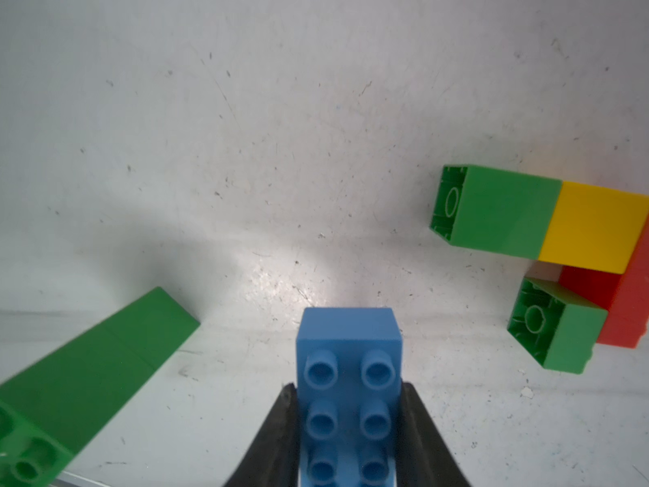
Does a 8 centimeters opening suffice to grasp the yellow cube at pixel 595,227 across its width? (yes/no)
yes
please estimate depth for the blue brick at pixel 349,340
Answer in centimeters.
about 8.1 centimeters
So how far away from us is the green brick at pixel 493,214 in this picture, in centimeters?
about 11.3 centimeters
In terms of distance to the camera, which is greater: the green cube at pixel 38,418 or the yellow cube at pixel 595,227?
the yellow cube
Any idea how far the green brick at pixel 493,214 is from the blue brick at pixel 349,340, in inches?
about 3.1 inches
